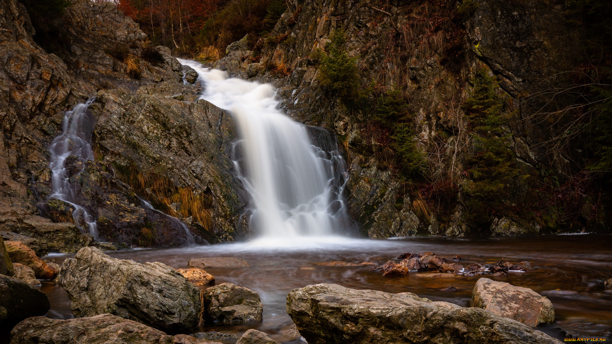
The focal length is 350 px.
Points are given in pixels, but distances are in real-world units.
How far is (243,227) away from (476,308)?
8073mm

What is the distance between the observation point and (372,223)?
11.2 m

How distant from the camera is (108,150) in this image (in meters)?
9.75

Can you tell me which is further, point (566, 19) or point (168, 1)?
point (168, 1)

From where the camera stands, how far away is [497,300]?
363 cm

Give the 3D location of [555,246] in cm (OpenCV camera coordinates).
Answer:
(599, 178, 841)

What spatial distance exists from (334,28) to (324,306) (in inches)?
606

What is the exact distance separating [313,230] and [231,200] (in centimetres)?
271

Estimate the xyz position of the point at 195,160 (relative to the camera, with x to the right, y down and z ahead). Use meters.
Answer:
(-3.24, -0.34, 10.29)

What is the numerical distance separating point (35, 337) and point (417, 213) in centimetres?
1034

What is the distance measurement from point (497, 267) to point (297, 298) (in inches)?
169

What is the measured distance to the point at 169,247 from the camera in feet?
28.9

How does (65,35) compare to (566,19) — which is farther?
(65,35)

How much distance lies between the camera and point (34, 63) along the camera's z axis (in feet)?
36.6

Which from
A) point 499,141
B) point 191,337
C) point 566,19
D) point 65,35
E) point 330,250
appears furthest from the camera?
point 65,35

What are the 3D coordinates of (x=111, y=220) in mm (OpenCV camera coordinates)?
(-4760, 1199, 8578)

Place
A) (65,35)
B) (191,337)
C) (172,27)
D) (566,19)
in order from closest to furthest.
(191,337) < (566,19) < (65,35) < (172,27)

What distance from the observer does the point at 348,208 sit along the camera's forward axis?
38.1 ft

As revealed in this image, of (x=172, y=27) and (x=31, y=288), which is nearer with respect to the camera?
(x=31, y=288)

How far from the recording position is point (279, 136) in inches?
492

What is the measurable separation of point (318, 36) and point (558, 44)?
9594mm

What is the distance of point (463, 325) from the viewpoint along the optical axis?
2484 mm

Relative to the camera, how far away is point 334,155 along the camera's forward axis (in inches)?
506
